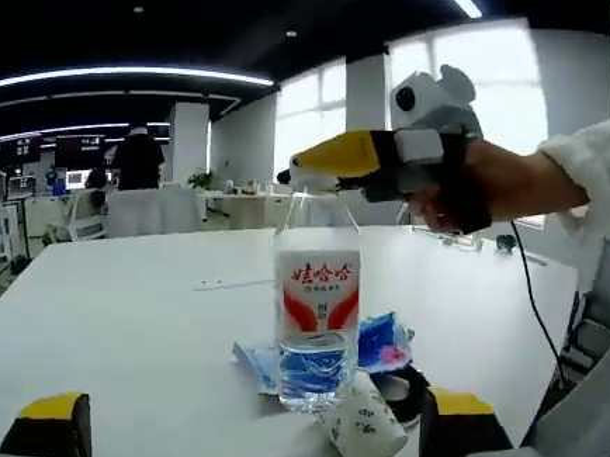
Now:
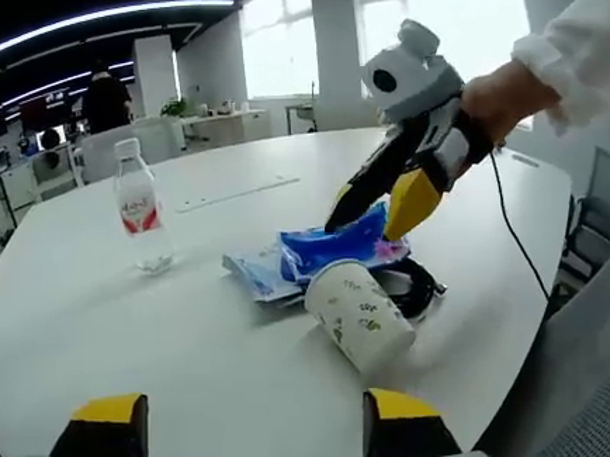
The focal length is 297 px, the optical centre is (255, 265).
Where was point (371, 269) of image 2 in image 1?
[373, 375]
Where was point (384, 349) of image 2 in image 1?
[376, 451]
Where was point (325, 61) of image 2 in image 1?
hidden
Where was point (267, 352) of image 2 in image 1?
[264, 441]
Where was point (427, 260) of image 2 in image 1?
[428, 367]
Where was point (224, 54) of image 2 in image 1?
[257, 133]
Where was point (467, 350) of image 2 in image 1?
hidden
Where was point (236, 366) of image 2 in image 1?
[232, 450]
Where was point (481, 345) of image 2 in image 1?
hidden
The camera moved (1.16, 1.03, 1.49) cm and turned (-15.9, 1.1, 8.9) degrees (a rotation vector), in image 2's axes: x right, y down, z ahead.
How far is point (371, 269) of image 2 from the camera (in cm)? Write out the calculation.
Same point in image 1: (373, 375)
Lens distortion: too large to triangulate
Estimated depth ≈ 28.3 cm
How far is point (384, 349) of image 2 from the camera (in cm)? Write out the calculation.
Same point in image 1: (376, 451)
Lens distortion: too large to triangulate
Estimated depth ≈ 18.7 cm
